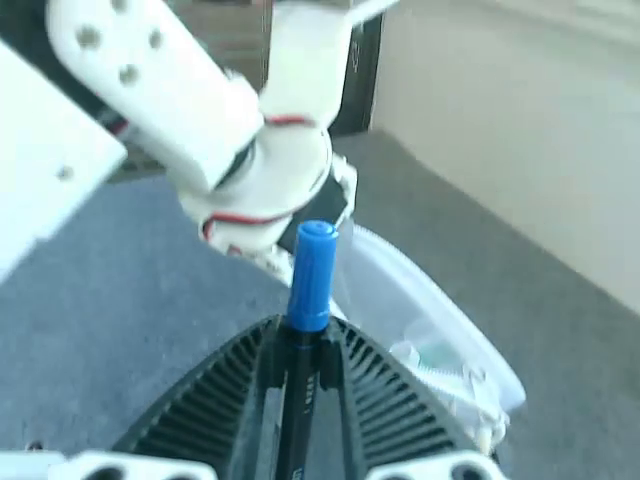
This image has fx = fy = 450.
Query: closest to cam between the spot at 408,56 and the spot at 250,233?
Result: the spot at 250,233
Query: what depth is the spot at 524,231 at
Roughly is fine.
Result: 23 inches
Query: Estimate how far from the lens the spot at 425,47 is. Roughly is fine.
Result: 24 inches
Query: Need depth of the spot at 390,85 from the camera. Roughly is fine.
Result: 28 inches
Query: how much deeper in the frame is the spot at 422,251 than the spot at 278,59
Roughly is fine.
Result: 15 inches
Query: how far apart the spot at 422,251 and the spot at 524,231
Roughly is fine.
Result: 6 inches
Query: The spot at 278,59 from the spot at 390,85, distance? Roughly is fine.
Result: 23 inches
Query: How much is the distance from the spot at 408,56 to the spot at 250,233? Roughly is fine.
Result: 23 inches
